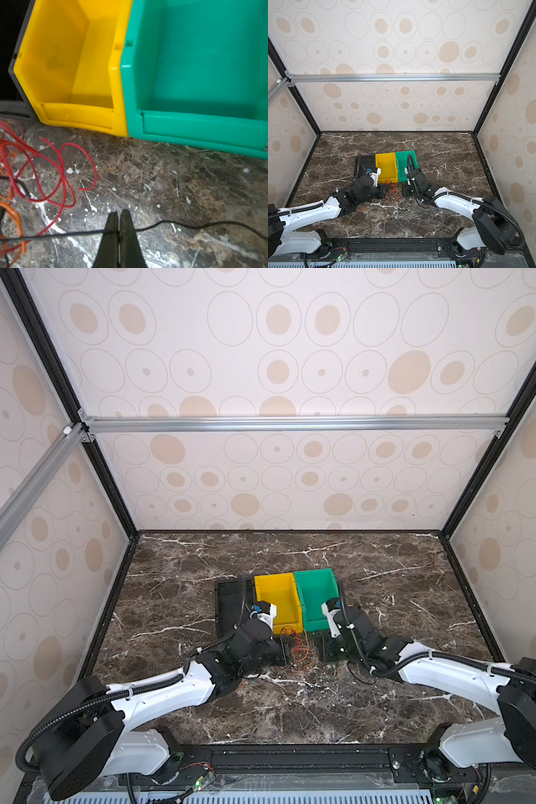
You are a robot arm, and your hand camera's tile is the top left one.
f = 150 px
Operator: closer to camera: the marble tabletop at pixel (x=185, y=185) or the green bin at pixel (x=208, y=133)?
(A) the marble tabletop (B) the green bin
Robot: (B)
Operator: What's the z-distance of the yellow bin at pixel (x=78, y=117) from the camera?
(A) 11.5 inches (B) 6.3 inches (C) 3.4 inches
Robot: (B)
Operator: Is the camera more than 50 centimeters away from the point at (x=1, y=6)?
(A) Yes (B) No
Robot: (B)
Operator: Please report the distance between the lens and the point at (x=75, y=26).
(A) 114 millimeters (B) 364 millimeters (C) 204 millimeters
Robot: (C)
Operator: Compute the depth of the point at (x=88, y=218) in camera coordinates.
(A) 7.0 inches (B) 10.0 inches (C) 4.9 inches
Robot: (A)
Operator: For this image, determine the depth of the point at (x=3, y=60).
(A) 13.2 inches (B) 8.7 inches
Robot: (B)
